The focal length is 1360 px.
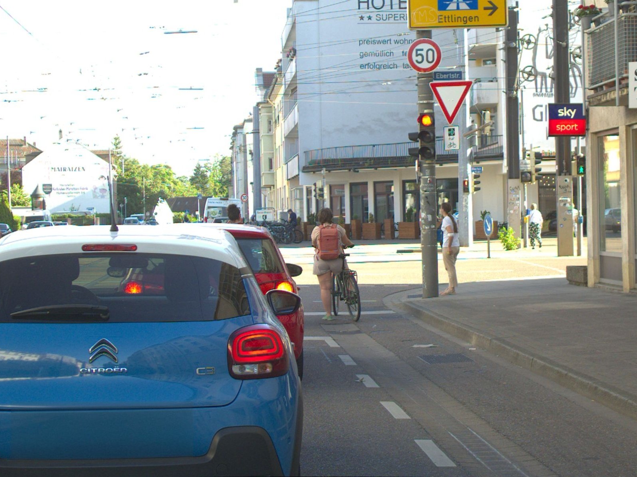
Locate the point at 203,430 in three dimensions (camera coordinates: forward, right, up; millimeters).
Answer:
(5574, -470, -782)

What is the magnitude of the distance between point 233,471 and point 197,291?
789 millimetres

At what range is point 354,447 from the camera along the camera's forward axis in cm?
912

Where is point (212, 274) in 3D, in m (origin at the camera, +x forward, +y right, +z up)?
(5.95, -0.46, -0.15)

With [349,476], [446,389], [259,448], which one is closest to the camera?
[259,448]

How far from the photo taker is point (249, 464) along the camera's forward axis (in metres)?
5.57

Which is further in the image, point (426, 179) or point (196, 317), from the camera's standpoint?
point (426, 179)

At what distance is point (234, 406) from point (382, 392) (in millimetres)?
6486

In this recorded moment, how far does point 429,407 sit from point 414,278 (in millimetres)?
19252

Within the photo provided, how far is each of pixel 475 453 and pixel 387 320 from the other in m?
11.1

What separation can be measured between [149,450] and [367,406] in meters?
5.72

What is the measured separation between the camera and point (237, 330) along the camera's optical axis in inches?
228

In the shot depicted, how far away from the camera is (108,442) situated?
18.1 ft

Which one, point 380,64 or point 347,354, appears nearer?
point 347,354

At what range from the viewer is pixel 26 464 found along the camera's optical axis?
18.0 ft

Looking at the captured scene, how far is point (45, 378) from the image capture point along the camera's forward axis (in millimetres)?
5589

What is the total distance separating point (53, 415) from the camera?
552cm

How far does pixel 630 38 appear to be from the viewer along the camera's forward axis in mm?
19199

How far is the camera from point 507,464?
8.72m

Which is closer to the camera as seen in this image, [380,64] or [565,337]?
[565,337]

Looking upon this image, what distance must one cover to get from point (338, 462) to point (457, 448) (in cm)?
96

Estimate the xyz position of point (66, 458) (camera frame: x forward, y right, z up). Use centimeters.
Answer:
(554, -102, -89)

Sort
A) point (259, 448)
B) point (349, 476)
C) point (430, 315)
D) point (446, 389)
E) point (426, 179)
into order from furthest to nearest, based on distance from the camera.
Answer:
point (426, 179), point (430, 315), point (446, 389), point (349, 476), point (259, 448)
